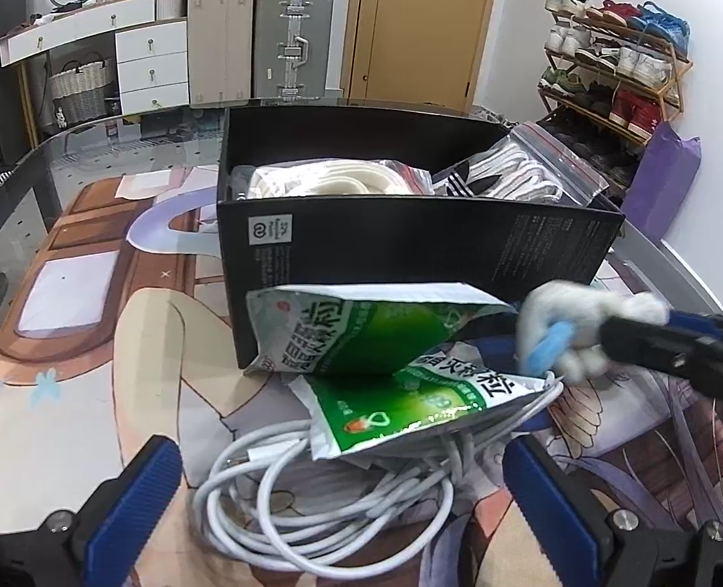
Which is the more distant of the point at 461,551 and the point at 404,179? point at 404,179
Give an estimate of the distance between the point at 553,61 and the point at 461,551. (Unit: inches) 81.2
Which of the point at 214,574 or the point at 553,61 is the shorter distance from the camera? point at 214,574
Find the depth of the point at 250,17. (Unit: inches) 53.1
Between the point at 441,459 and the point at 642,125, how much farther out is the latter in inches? 37.7
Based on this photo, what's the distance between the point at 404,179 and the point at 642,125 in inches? 58.9
